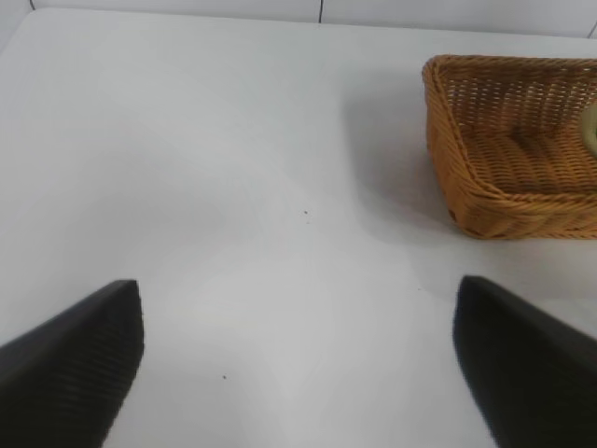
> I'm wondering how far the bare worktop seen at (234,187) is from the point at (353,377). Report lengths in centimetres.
Best guess: 21.0 cm.
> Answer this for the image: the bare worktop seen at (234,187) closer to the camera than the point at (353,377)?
no
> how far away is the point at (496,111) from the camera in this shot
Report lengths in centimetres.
The depth is 51.1 cm.
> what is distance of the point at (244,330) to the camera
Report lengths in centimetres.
Depth: 37.0 cm.
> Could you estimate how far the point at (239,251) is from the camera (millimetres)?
Depth: 416 mm.
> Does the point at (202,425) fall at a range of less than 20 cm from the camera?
no
